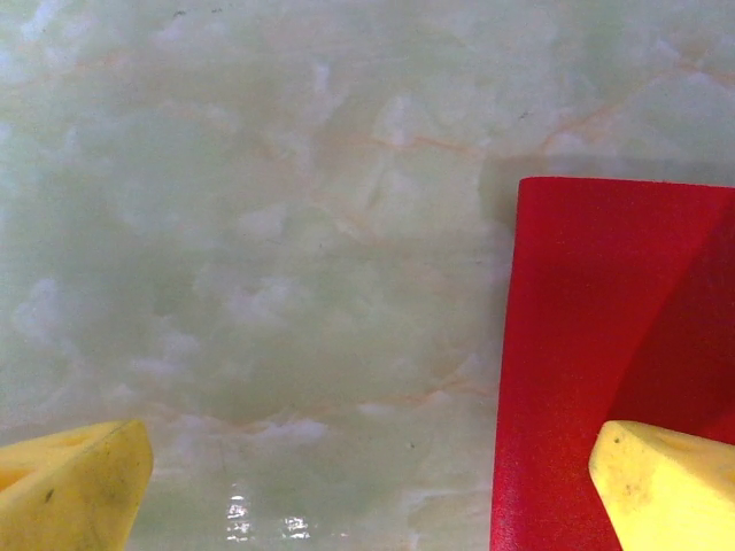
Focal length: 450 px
How far is the card holder seen at (620, 333) displaced sideways from the gripper fingers? (in centimeters)

right: 5.1 centimetres

What is the projected distance from the fingertips to the card holder seen at (620, 333) along the approach direction? (in centimeters)

~0.7 centimetres

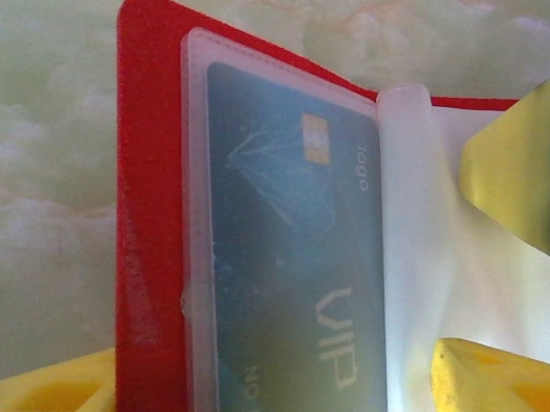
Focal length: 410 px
How far is the card holder seen at (150, 269) displaced sideways from the gripper fingers? (in centimeters)

left: 2.4 centimetres

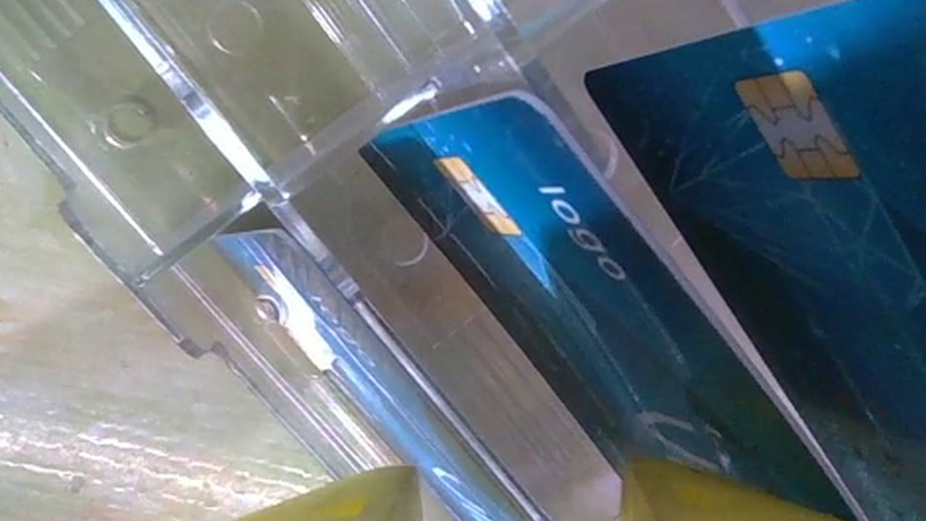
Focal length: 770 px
How far is the credit cards seen at (895, 238) displaced sideways from the gripper fingers? (in centimeters)

right: 3.1 centimetres

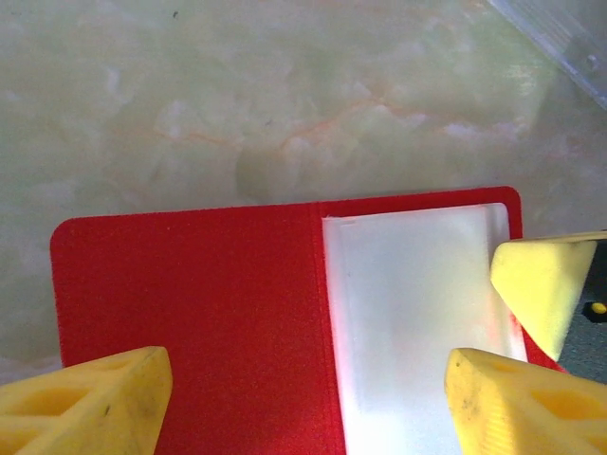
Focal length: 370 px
How far is the shiny white pocket seen at (408, 314) displaced sideways from the gripper fingers? (in centimeters)

right: 3.6 centimetres

